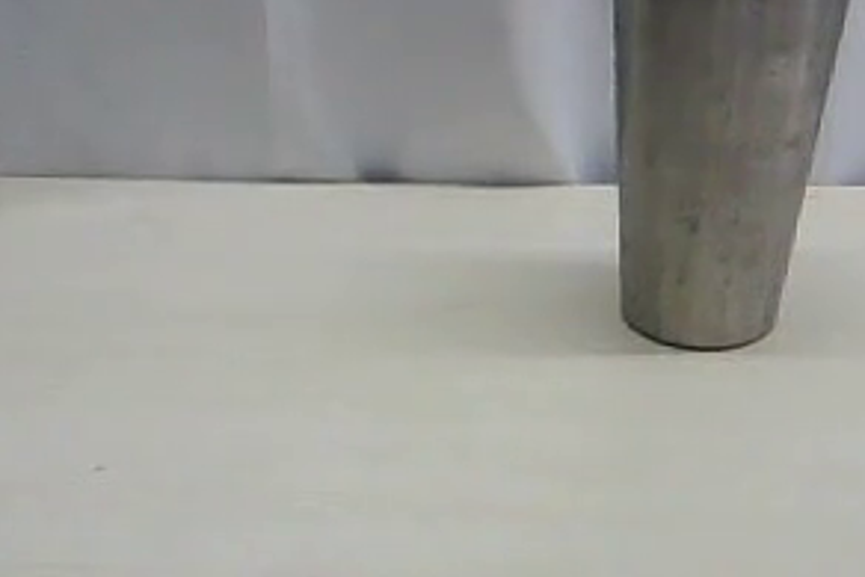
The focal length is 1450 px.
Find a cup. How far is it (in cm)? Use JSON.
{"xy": [730, 125], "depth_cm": 48.9}
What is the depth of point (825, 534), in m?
0.45
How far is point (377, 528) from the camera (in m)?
0.45
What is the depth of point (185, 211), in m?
0.64
